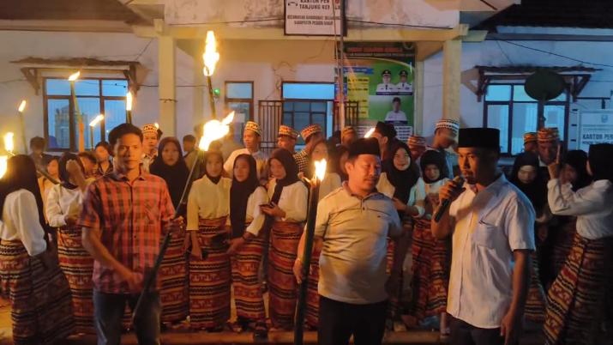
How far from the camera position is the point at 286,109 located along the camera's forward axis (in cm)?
1254

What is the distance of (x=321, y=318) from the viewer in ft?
11.7

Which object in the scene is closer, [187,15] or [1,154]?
[1,154]

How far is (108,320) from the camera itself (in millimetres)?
3598

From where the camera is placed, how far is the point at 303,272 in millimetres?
2744

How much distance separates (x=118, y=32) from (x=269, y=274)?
356 inches

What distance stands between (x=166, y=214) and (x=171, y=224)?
1.07 ft

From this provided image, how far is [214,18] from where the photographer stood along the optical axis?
9.39 m

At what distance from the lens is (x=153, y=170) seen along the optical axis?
5.49 meters

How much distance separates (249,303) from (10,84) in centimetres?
1002

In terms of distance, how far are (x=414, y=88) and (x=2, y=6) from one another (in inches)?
406

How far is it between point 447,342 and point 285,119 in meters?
8.35

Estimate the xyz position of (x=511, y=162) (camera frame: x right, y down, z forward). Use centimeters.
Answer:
(523, -25, 1274)

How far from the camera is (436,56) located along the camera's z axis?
41.0 ft

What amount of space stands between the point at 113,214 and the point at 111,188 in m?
0.18

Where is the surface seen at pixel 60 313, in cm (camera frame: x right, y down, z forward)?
(-245, 140, 498)

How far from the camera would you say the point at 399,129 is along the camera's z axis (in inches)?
496

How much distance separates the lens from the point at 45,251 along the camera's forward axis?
470 centimetres

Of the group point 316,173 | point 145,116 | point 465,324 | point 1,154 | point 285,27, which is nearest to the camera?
point 316,173

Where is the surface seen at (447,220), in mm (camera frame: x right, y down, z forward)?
(965, 325, 3408)

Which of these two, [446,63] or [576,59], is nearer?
[446,63]

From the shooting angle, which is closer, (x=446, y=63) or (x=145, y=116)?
(x=446, y=63)

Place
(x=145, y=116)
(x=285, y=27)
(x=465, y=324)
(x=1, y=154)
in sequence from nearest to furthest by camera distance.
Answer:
(x=465, y=324) < (x=1, y=154) < (x=285, y=27) < (x=145, y=116)
